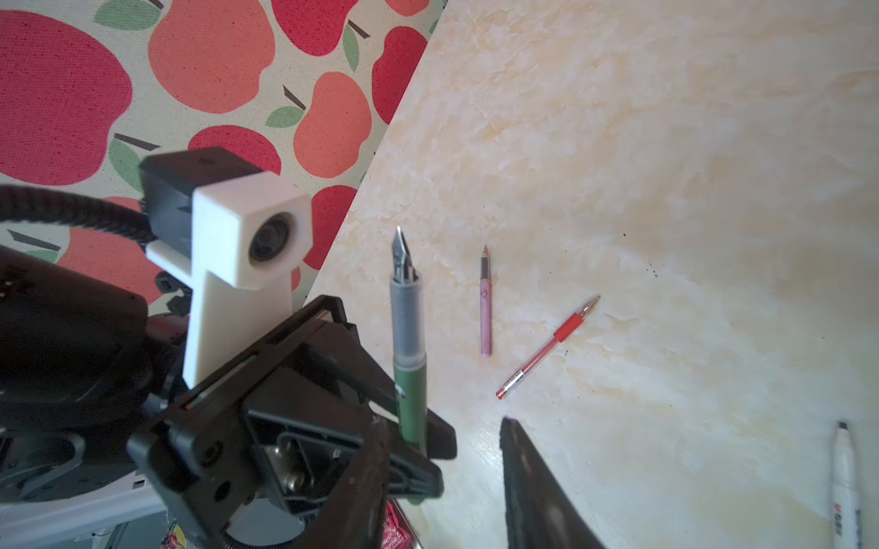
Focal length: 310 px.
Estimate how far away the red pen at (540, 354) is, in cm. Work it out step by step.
Physical size ≈ 13.9 cm
Opposite edges: (498, 397), (600, 296)
Size in pixels = √((600 − 498)² + (397 − 296)²) = 144 px
Depth = focal length × physical size / size in pixels = 310 × 13.9 / 144 = 29.9 cm
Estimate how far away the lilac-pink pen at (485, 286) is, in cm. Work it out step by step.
Physical size ≈ 12.2 cm
Opposite edges: (485, 246), (485, 356)
Size in pixels = 356 − 246 = 110 px
Depth = focal length × physical size / size in pixels = 310 × 12.2 / 110 = 34.4 cm
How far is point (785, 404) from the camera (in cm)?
20.3
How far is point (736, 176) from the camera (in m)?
0.25
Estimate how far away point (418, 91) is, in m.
0.57
